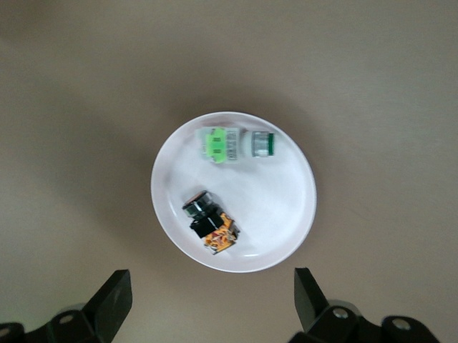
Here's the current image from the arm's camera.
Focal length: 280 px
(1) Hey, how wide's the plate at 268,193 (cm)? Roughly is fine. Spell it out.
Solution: Eighteen centimetres.
